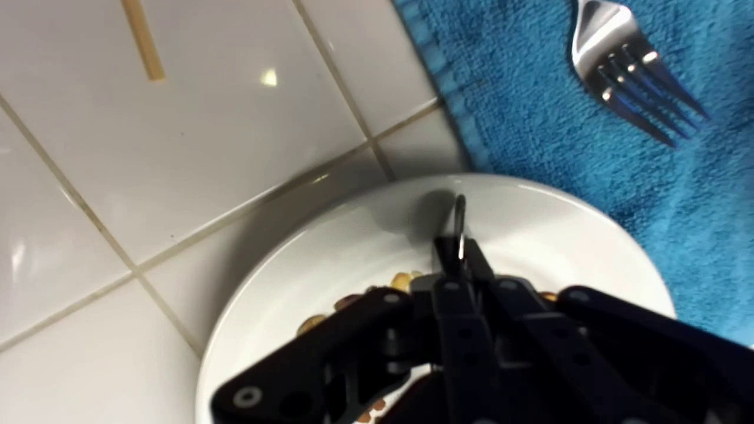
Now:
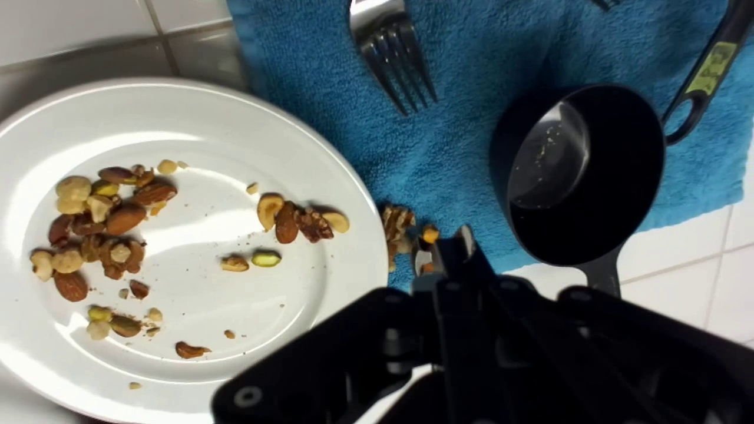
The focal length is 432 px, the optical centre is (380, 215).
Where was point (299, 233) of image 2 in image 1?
hidden
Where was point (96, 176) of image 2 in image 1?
[332, 312]
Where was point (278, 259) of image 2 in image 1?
hidden
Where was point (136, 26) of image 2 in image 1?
[344, 138]
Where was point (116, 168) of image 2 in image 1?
[350, 296]
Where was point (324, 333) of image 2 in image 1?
on the gripper
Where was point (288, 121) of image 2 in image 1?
[537, 192]
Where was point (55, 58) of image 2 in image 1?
[271, 195]
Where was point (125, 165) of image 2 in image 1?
[359, 291]
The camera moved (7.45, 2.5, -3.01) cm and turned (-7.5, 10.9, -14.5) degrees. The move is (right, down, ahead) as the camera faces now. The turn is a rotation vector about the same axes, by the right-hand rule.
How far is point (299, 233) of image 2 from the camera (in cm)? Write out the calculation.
Match in image 1: hidden, so can't triangulate
Depth ≈ 23.8 cm
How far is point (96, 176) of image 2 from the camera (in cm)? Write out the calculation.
Match in image 1: (332, 312)
Lens distortion: small
With the camera's turn undone = (332, 312) rotated by (7.5, -10.9, 14.5) degrees = (232, 231)
Parallax in x = 232 − 96 = 136 px
Pixels from centre = 232 − 380 = -148 px
Depth = (focal length × move right − pixels from centre × move ahead) / parallax = (432 × 7.45 − (-148) × (-3.01)) / 136 = (3218.4 − 445.48) / 136 = 2772.92 / 136 = 20.4 cm
